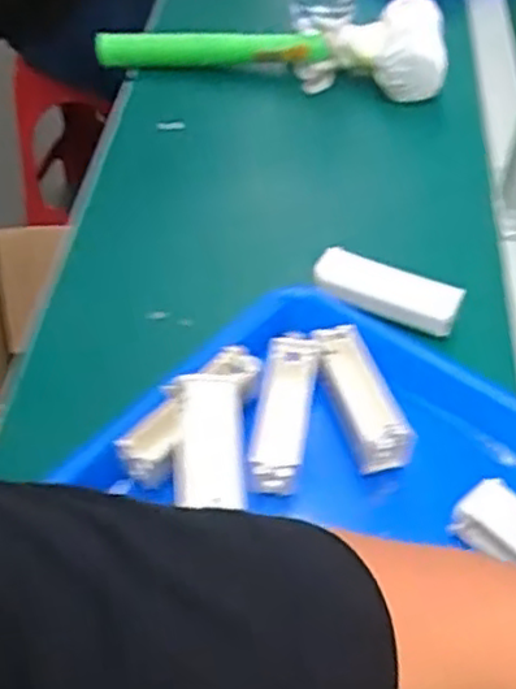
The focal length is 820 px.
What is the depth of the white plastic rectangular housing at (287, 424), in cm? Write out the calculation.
Edges: (295, 333), (269, 494)
Real size: about 10.9 cm
Apparent size = sqrt((295 - 269)^2 + (494 - 333)^2) = 163 px
Depth = focal length * real size / apparent size = 820 * 10.9 / 163 = 54.8 cm
